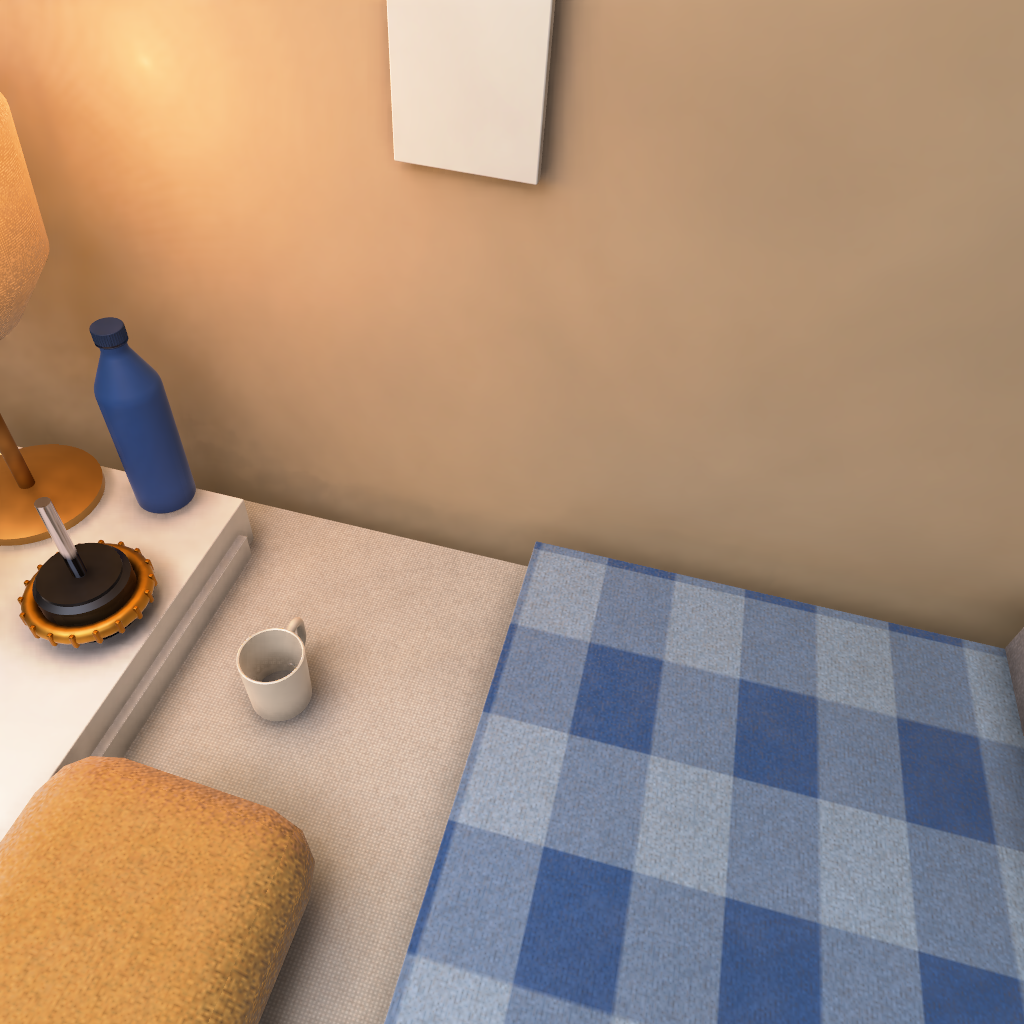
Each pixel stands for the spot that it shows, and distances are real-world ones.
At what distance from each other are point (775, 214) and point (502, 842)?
26.42 inches

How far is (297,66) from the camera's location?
0.790 m

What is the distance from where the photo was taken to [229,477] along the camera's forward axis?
1271 millimetres

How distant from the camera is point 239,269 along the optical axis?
0.981 metres

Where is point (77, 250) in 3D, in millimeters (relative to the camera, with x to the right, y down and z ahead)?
(-556, -334, 1023)

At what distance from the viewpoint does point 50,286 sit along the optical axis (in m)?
1.079

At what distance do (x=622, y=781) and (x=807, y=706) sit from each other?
244 mm

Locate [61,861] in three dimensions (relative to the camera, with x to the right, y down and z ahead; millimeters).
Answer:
(-385, 299, 684)

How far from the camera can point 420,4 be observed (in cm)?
70.5

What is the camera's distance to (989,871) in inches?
31.63

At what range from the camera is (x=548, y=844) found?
79.6 cm

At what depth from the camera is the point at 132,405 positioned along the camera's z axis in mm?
933

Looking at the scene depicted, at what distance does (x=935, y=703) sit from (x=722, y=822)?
31.5 centimetres

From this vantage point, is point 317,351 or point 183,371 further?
point 183,371

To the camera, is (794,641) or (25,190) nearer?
(25,190)

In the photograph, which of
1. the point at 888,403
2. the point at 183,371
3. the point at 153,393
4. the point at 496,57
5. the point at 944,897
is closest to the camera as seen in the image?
the point at 496,57

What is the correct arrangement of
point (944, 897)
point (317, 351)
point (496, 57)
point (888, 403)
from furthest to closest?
1. point (317, 351)
2. point (888, 403)
3. point (944, 897)
4. point (496, 57)

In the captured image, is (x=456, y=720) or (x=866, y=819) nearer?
(x=866, y=819)

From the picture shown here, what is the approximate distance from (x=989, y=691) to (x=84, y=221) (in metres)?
1.236

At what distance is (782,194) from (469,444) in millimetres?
502

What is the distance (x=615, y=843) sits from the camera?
0.801 meters

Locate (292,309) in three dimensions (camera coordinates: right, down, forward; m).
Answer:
(-0.275, -0.254, 1.004)

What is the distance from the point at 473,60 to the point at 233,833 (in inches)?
29.00
